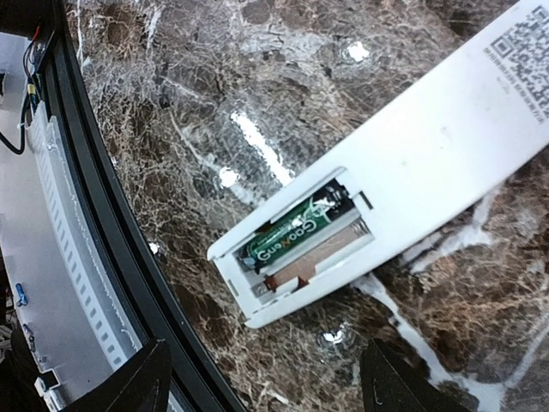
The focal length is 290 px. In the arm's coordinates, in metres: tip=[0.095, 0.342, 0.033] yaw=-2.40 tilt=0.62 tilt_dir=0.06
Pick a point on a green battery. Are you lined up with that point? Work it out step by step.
Green battery: at (330, 202)
Where the gripper would land if lowered vertically: (296, 328)
Gap right in the image ≈ 0.020 m
Gap up in the image ≈ 0.054 m
Image right, in the arm's axes = (cos(yaw), sin(yaw)) = (cos(-2.40), sin(-2.40)) = (-0.737, -0.675)
Image up, in the arm's axes = (-sin(yaw), cos(yaw)) = (0.675, -0.737)
Move = gap right × image right + gap up × image up = 0.020 × (-0.737, -0.675) + 0.054 × (0.675, -0.737) = (0.022, -0.053) m
Goal = tip + move = (0.095, 0.342) + (0.022, -0.053) = (0.117, 0.289) m
Distance to move = √(0.022² + (-0.053)²) = 0.057 m
Lined up (within 0.02 m)? 0.057 ≥ 0.02, so no
